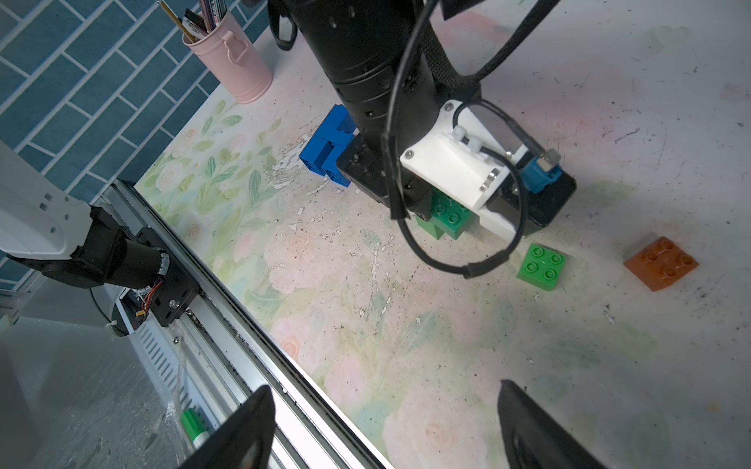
Prompt: To slide the square green brick at <543, 262> away from the centre of the photo, which side of it should I push, left or right?
Response: left

Prompt: If you faced the camera, which of your ears, left or right, would be nearer to the square green brick at <543, 262>?
Response: left

